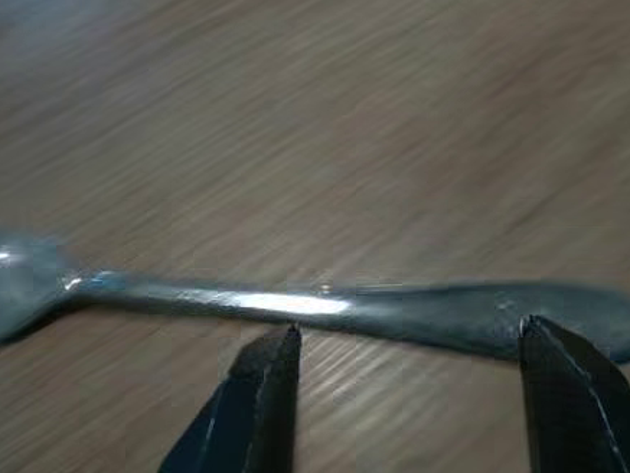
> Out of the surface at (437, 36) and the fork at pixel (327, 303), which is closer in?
The fork at pixel (327, 303)
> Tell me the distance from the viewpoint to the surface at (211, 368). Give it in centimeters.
About 11.3 centimeters
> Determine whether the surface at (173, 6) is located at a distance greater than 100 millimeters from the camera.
Yes
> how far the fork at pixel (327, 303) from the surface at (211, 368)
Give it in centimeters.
About 2.6 centimeters
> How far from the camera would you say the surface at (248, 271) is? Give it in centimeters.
About 12.3 centimeters
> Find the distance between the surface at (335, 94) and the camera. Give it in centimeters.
About 14.8 centimeters
